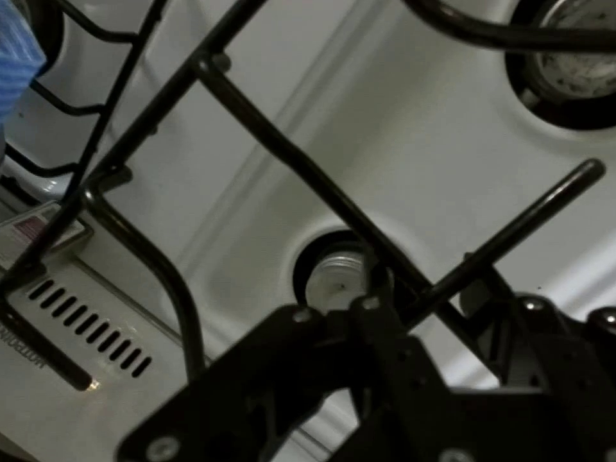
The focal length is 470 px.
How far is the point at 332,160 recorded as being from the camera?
33.0cm

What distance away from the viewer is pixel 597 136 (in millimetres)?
278

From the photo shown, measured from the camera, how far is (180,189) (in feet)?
1.13

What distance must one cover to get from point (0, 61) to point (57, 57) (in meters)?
0.16

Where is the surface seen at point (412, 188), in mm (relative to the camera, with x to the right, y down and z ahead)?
(73, -30, 322)

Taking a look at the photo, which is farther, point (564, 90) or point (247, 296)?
point (247, 296)

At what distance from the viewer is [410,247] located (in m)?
0.34

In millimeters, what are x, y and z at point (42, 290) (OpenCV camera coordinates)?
(-203, 46, 374)

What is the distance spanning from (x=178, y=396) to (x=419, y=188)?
0.26 meters

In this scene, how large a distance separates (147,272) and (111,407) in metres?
0.10

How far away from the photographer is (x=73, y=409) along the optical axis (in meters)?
0.35

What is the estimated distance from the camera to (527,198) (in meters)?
0.30

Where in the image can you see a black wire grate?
(288, 151)

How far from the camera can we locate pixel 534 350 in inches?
3.82

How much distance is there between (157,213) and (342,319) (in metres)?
0.27

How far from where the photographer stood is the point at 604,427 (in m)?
0.07

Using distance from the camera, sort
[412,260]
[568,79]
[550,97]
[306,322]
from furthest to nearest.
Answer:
[412,260]
[550,97]
[568,79]
[306,322]

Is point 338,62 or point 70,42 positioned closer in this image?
point 338,62
